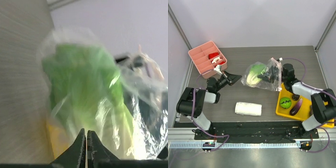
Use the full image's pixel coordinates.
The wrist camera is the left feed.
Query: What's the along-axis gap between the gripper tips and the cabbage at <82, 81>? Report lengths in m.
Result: Around 0.074 meters.
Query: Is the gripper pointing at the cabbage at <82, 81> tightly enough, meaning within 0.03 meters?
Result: Yes.
